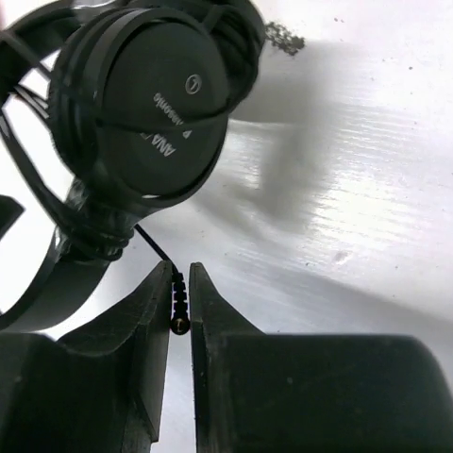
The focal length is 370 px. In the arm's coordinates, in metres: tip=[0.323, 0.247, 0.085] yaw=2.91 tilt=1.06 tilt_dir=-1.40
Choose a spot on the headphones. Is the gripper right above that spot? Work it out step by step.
Headphones: at (150, 75)
Going straight down, the gripper lands at: (255, 265)
Error right in the picture: about 0.006 m, after correcting for the viewing angle (in raw pixels, the point is left of the landing spot)
Error up in the picture: about 0.068 m
Picture right, in the arm's axes = (cos(yaw), sin(yaw)) = (cos(2.91), sin(2.91)) = (-0.973, 0.230)
Picture up, in the arm's axes = (-sin(yaw), cos(yaw)) = (-0.230, -0.973)
Move = error right * picture right + error up * picture up = 0.006 * (-0.973, 0.230) + 0.068 * (-0.230, -0.973) = (-0.021, -0.065) m
New position = tip + move = (0.323, 0.247) + (-0.021, -0.065) = (0.302, 0.182) m
Length of the move = sqrt((-0.021)^2 + (-0.065)^2) = 0.068 m
Lined up (within 0.02 m)? 0.068 >= 0.02, so no
